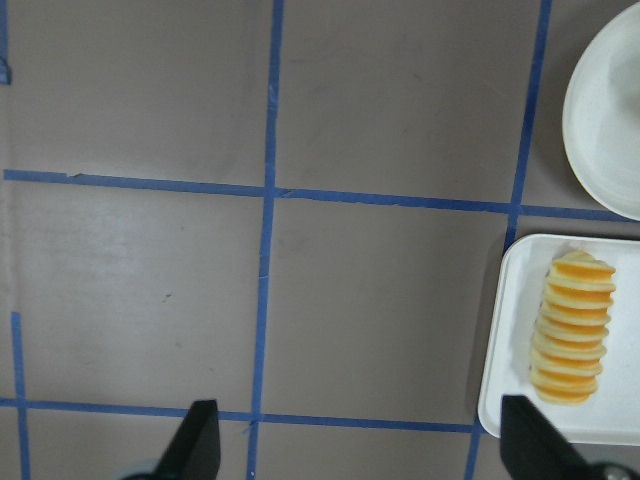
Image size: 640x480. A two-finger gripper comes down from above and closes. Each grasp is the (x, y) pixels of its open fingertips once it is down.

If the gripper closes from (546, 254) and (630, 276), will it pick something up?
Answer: No

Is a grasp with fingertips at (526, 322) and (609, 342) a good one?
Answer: Yes

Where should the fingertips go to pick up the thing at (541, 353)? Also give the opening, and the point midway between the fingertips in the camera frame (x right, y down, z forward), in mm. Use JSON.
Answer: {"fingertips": [[525, 346], [611, 312]], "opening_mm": 88, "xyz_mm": [241, 86, 452]}

